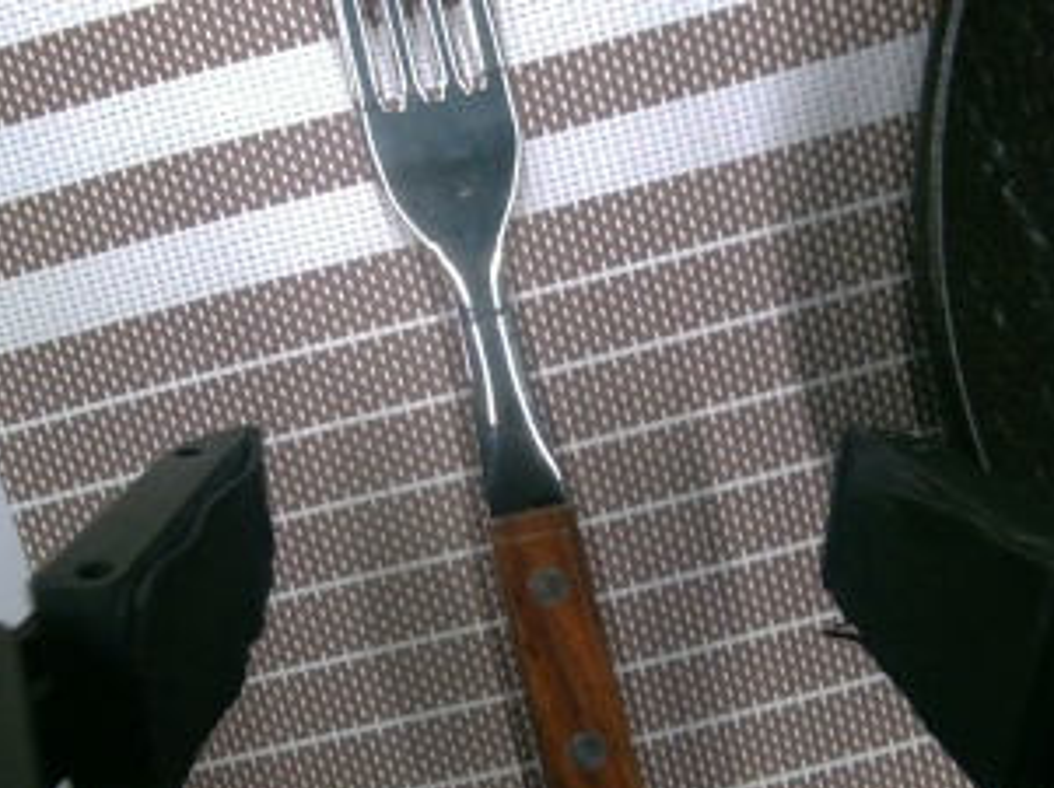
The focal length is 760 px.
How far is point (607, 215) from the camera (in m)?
0.120
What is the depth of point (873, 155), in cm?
11.9
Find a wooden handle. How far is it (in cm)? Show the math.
Location: (590, 768)
Edges: (527, 689), (609, 670)
Span in the image = √((609 − 527)² + (689 − 670)²) = 84 px
Real span ≈ 1.3 cm
Distance from the camera = focal length × real span / span in the image = 760 × 1.3 / 84 = 11.8 cm
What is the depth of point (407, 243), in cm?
12.0
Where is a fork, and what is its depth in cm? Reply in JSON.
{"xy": [439, 117], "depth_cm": 11.7}
